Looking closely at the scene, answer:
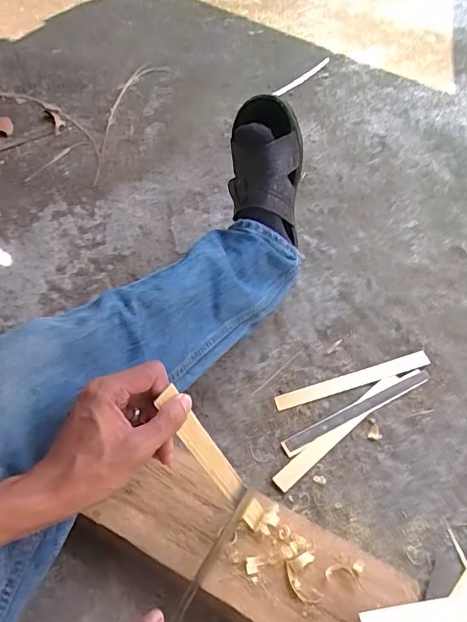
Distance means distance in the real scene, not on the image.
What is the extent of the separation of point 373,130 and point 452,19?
1.640 feet

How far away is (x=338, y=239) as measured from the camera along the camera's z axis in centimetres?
82.6

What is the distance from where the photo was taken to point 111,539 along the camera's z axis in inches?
21.99

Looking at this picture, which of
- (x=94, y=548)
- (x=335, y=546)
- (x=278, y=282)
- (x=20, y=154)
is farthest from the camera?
(x=20, y=154)

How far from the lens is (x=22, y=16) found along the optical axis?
129.4 cm

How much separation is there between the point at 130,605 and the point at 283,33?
1.241 meters

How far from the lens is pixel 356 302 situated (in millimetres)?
759

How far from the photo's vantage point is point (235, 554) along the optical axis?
50.4cm

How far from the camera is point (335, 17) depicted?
124.7cm

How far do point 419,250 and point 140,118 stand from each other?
63.5cm

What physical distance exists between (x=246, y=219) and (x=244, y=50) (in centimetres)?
67.3

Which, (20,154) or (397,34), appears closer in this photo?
(20,154)

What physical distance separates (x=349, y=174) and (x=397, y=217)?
0.439ft

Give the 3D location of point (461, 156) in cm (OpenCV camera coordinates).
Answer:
(43.8, -29.6, 94.0)

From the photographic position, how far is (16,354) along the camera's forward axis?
39.6 centimetres

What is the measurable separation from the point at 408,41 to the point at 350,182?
1.736ft

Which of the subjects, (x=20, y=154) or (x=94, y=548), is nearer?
(x=94, y=548)

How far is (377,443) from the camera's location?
62.7cm

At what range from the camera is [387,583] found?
0.485m

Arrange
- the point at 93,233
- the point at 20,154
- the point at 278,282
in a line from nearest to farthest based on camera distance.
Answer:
the point at 278,282 < the point at 93,233 < the point at 20,154

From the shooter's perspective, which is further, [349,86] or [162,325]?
[349,86]

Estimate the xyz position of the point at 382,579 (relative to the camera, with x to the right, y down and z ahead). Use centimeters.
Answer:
(14.9, 26.8, 48.8)

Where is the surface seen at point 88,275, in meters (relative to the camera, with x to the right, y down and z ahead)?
(-0.237, -0.058, 0.800)
